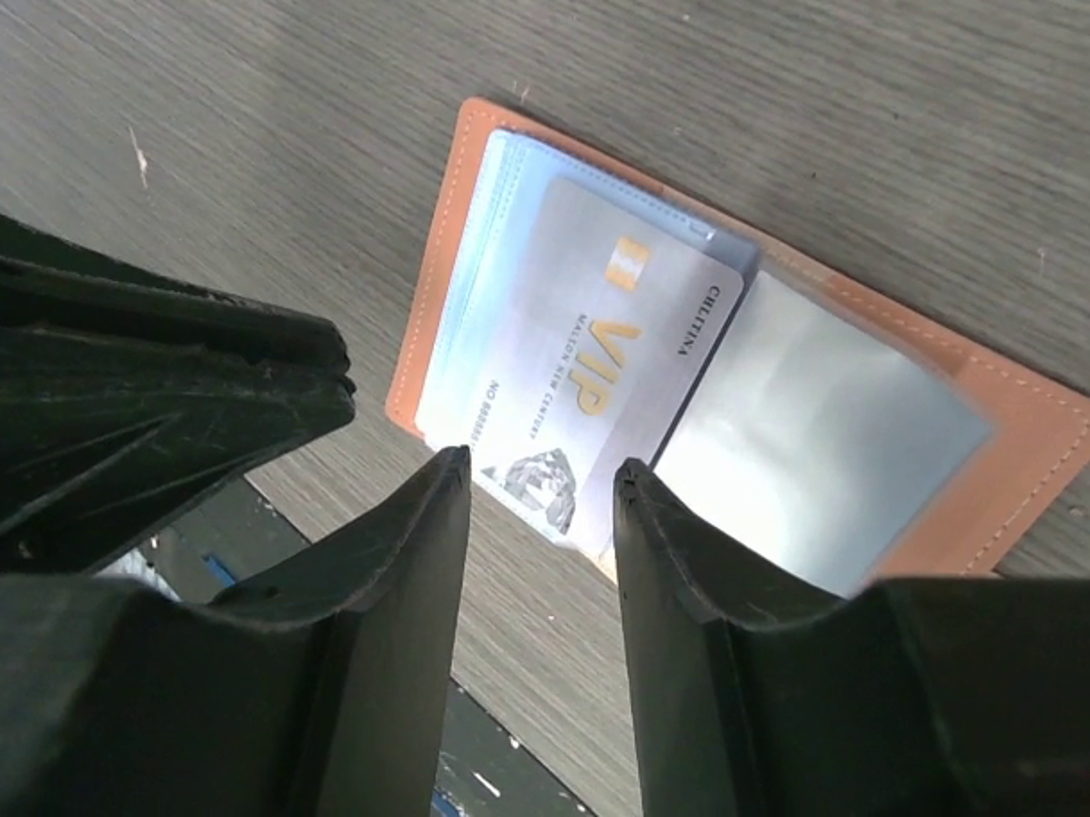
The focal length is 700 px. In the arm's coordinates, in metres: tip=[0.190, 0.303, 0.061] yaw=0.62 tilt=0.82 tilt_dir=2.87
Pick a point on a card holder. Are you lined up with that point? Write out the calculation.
Card holder: at (1047, 427)
Going straight down, the gripper lands at: (621, 425)
Gap right in the image ≈ 0.088 m
Gap up in the image ≈ 0.015 m
Image right, in the arm's axes = (cos(yaw), sin(yaw)) = (cos(0.62), sin(0.62)) = (0.814, 0.581)
Image up, in the arm's axes = (-sin(yaw), cos(yaw)) = (-0.581, 0.814)
Move = gap right × image right + gap up × image up = 0.088 × (0.814, 0.581) + 0.015 × (-0.581, 0.814) = (0.063, 0.063) m
Goal = tip + move = (0.190, 0.303) + (0.063, 0.063) = (0.253, 0.366) m
Length of the move = √(0.063² + 0.063²) = 0.089 m
Lined up (within 0.02 m)? 0.089 ≥ 0.02, so no
